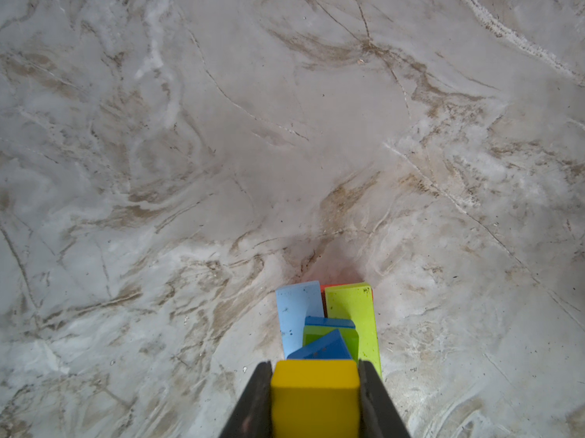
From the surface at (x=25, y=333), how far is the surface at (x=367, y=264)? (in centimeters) around 27.5 centimetres
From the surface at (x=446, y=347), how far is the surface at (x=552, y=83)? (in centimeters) around 22.8 centimetres
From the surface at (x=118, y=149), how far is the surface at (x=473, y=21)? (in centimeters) around 31.5 centimetres
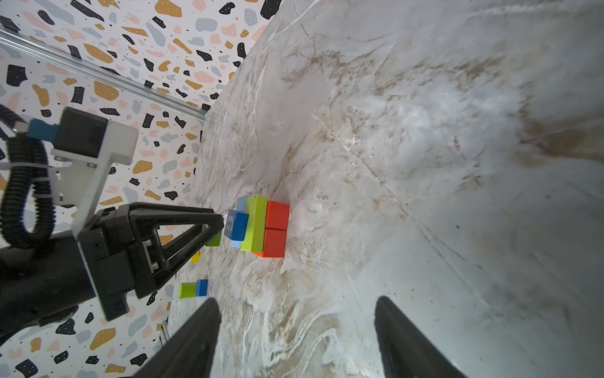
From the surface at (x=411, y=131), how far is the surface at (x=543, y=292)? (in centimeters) around 10.8 centimetres
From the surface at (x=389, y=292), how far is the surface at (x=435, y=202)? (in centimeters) around 6.6 centimetres
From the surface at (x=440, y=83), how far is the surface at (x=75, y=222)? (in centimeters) around 28.3 centimetres
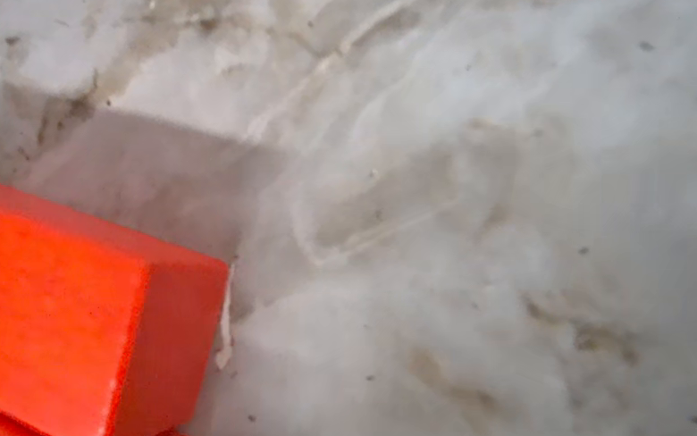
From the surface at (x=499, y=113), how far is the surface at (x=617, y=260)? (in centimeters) around 2.7 centimetres
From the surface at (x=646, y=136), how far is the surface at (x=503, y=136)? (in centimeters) around 1.9 centimetres
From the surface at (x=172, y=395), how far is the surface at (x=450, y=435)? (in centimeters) around 4.6 centimetres
